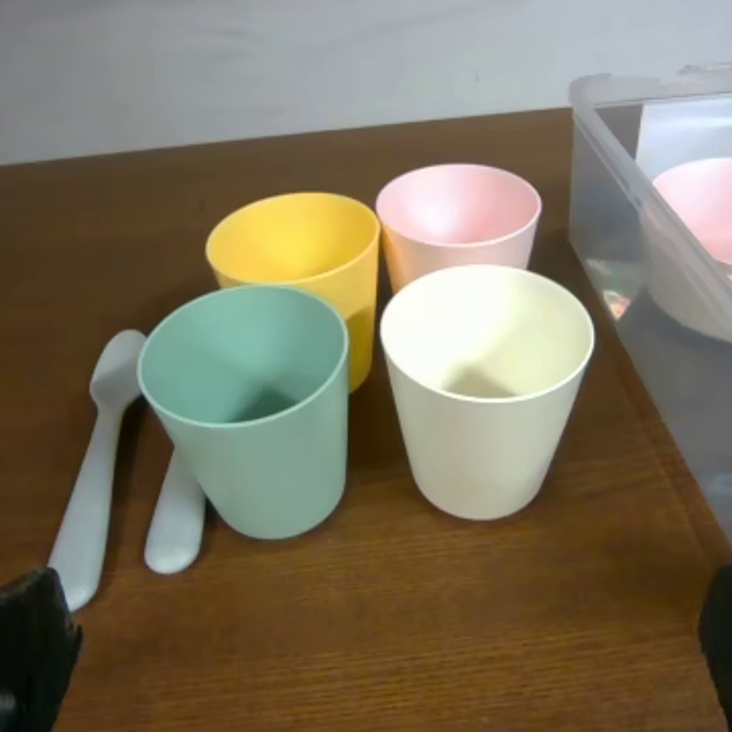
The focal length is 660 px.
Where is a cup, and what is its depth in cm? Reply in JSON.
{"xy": [484, 332], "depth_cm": 27.8}
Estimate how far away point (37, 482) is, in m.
0.305
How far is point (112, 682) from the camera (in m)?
0.234
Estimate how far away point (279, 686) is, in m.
0.230
